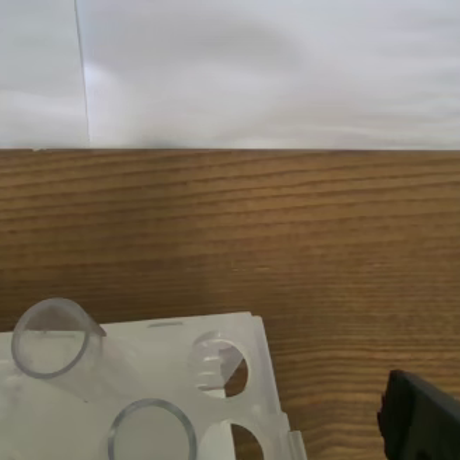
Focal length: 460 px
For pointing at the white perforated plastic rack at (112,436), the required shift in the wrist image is down.
